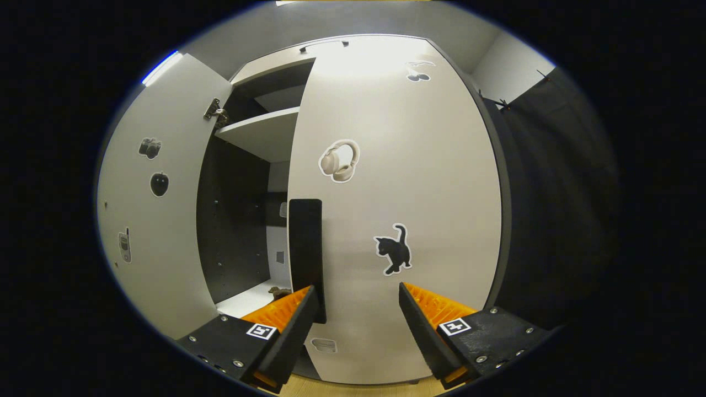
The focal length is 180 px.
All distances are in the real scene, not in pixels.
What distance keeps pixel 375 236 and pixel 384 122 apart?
0.151 meters

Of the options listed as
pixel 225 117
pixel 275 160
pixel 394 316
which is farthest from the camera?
pixel 275 160

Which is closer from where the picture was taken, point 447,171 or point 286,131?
point 447,171

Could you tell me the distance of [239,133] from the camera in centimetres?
29.8

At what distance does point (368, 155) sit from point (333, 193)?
0.062m

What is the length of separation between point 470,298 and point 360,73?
1.299 ft

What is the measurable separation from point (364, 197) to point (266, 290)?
1.531 feet

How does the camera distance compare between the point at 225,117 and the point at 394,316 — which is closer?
the point at 394,316

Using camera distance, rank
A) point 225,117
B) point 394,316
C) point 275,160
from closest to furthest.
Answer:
point 394,316
point 225,117
point 275,160

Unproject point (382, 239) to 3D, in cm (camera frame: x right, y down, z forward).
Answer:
(2.9, 4.2, 17.7)

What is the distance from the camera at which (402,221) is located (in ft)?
0.579

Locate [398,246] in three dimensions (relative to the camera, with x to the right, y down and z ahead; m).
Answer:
(0.046, 0.052, 0.174)

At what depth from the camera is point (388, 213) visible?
0.179 meters

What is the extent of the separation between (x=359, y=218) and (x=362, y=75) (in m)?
0.240

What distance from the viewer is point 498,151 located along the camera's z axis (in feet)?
0.547

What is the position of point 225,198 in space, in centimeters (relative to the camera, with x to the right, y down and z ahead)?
(-31.1, -1.3, 34.3)

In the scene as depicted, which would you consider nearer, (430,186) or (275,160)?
(430,186)

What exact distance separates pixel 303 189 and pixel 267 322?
0.507 ft

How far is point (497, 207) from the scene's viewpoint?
0.163m

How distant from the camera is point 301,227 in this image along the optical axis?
0.159 m

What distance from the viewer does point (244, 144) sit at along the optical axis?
359mm

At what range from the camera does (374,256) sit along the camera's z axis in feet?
0.578

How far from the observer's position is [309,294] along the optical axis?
0.125 meters
